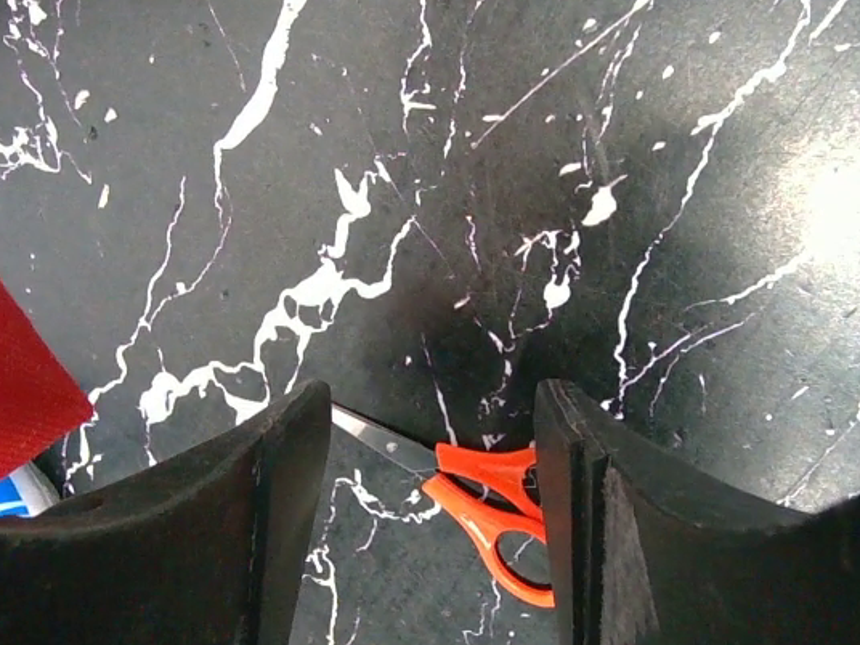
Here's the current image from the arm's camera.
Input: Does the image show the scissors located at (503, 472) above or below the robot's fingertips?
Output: below
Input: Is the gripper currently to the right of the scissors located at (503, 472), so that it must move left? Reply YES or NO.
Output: NO
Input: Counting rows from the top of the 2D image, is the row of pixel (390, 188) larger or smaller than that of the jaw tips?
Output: smaller
